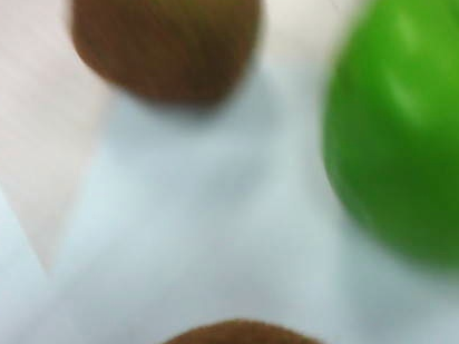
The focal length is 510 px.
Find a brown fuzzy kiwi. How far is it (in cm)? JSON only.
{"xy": [165, 23], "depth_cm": 16.7}
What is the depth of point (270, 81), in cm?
20.8
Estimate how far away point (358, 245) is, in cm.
16.9
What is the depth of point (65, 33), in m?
0.236
